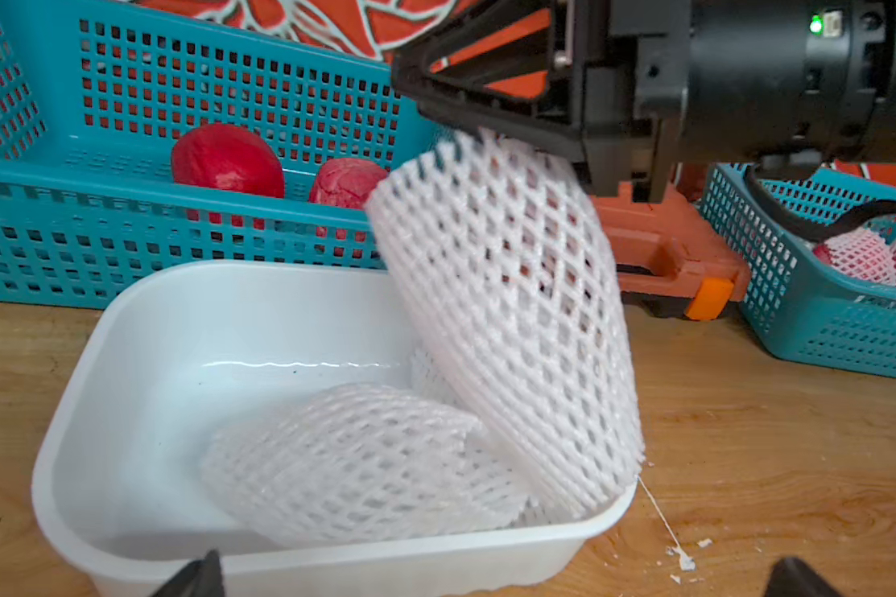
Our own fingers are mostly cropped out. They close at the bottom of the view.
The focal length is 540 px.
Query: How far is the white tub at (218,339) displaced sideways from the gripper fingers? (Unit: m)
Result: Left: 0.162 m
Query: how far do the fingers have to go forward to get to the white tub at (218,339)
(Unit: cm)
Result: 20.3 cm
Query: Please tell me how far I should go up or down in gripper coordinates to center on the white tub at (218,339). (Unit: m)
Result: Down: 0.084 m
